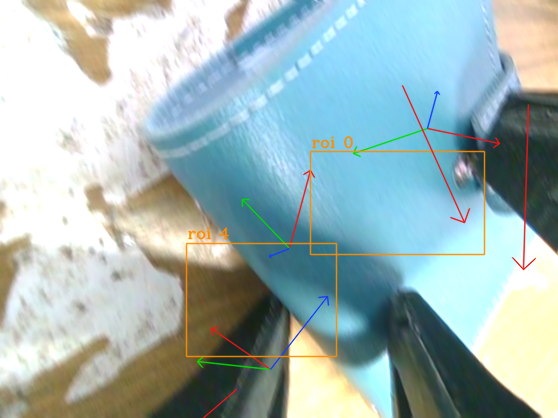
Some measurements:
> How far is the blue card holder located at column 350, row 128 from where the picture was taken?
7.4 cm.
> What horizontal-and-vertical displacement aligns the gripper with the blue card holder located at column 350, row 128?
0.2 cm right, then 4.4 cm up.
